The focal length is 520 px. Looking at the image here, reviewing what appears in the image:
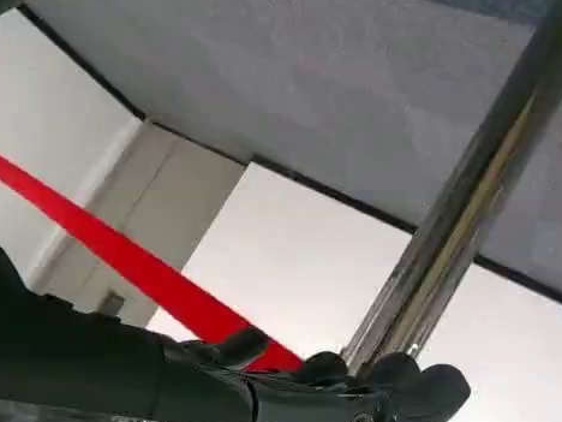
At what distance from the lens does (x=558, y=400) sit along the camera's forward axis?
7.349ft

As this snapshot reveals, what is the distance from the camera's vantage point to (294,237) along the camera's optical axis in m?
2.853

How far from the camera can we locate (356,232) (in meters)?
2.712

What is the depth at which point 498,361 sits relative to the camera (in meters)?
2.356

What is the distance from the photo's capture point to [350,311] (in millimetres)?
2612

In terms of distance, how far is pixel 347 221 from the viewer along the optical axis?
2.752m

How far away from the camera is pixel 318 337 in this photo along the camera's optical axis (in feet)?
8.680

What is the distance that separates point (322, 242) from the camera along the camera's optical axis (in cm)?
277.7

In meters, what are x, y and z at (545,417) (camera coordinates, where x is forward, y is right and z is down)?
(2.248, 1.217, 0.951)

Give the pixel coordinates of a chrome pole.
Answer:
(489,168)
